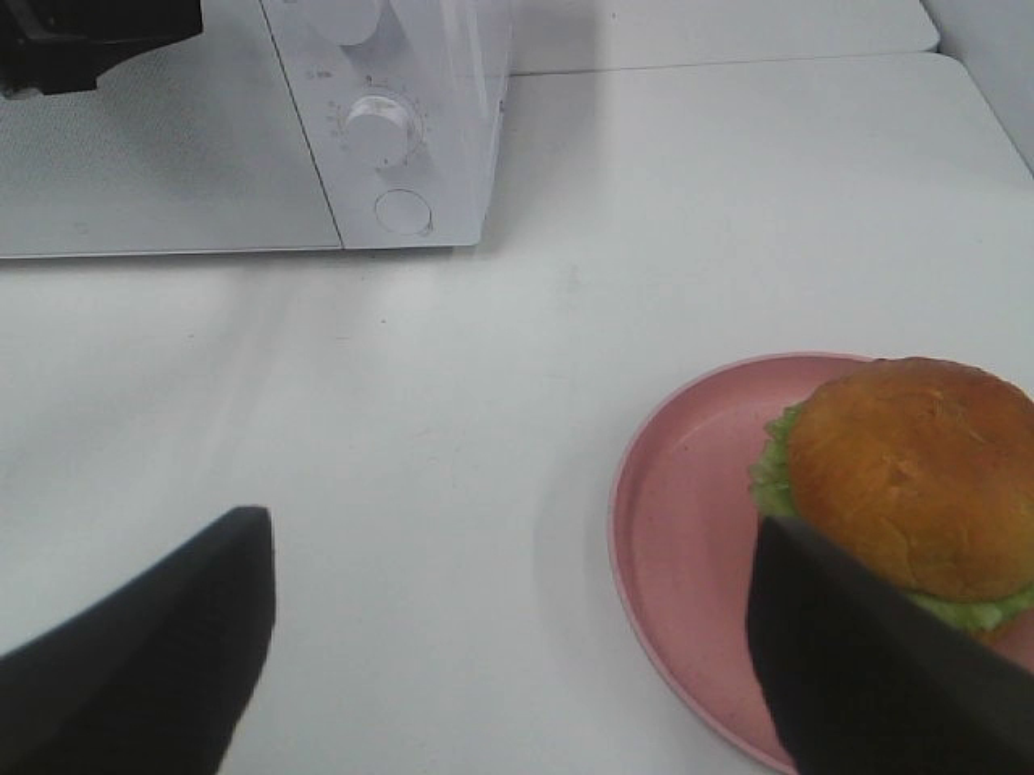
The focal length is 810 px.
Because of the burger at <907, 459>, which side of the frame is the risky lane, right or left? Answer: right
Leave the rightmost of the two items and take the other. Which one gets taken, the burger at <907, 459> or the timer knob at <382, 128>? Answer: the timer knob
